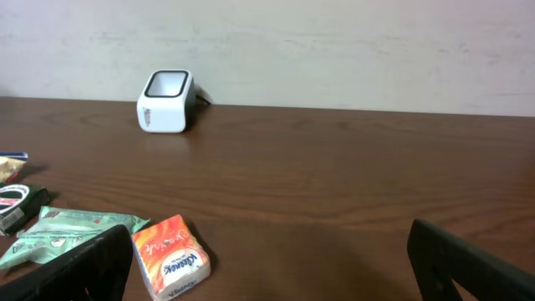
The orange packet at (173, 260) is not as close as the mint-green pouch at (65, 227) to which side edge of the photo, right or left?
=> Left.
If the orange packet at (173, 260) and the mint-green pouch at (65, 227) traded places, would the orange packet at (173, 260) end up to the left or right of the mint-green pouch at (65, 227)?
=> Left.
